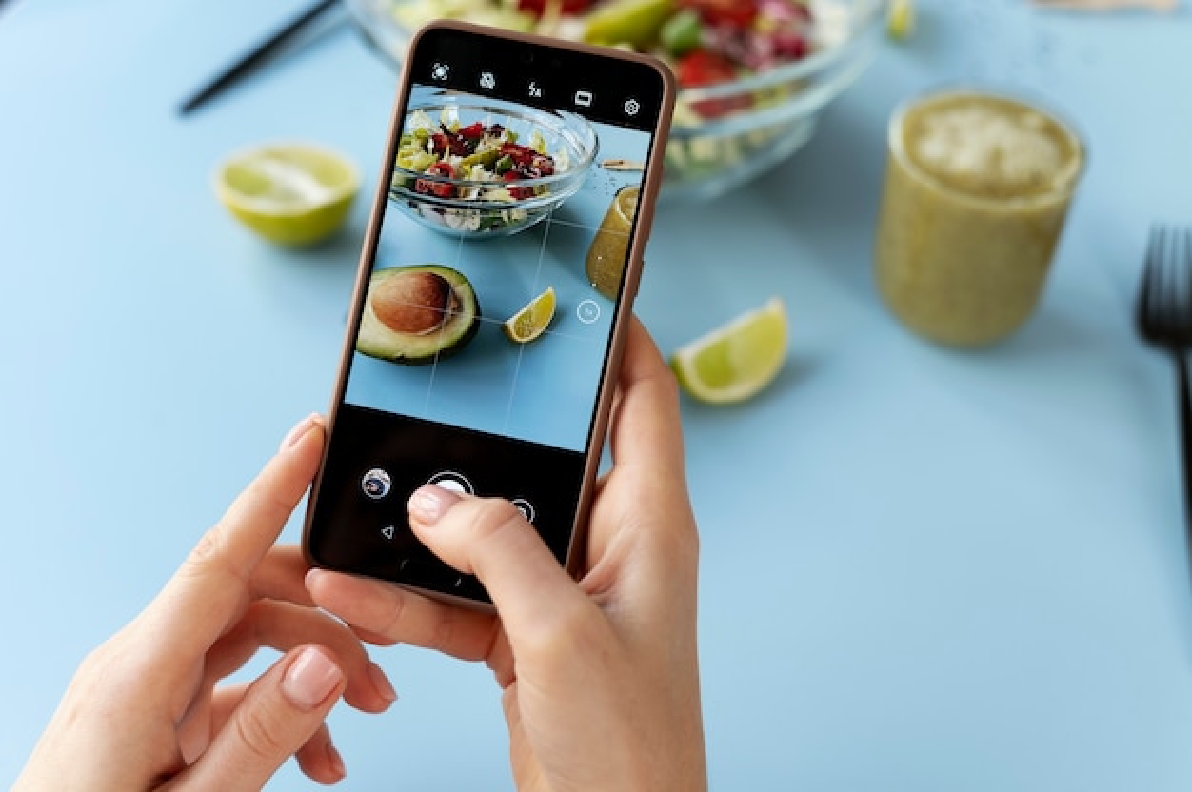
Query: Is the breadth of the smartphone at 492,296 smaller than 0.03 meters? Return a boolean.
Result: false
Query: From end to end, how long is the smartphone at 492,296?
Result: roughly 0.155 meters
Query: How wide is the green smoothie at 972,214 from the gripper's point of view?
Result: roughly 0.063 meters
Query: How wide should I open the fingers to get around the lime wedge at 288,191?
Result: roughly 0.052 meters
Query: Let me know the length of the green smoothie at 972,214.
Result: roughly 0.088 meters
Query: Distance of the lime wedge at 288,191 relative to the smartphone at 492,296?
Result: roughly 0.226 meters
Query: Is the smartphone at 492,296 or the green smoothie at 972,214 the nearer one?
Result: the smartphone
